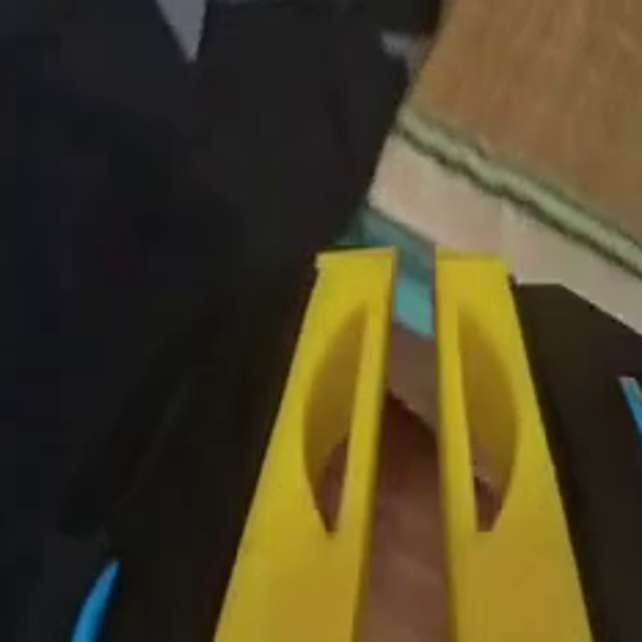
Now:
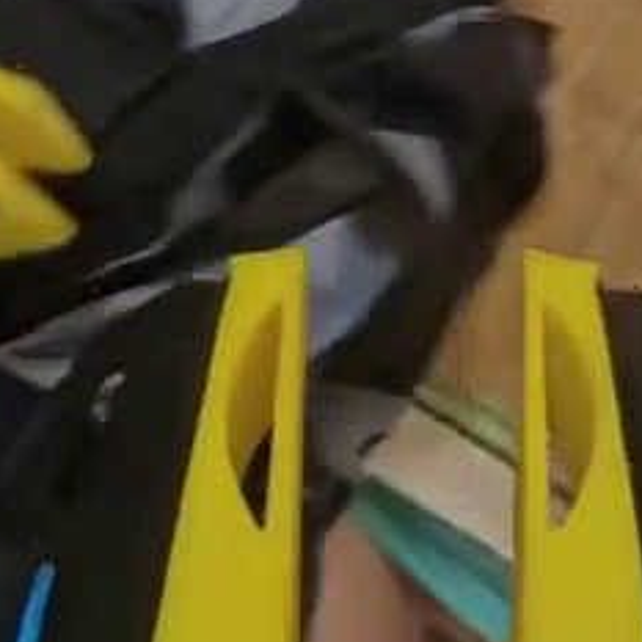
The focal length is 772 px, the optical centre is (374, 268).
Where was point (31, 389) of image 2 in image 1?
out of view
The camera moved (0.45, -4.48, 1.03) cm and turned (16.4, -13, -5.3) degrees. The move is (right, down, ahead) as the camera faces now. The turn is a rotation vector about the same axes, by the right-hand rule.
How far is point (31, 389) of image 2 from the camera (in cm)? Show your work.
In image 1: out of view, so can't triangulate
Estimated depth ≈ 23.8 cm
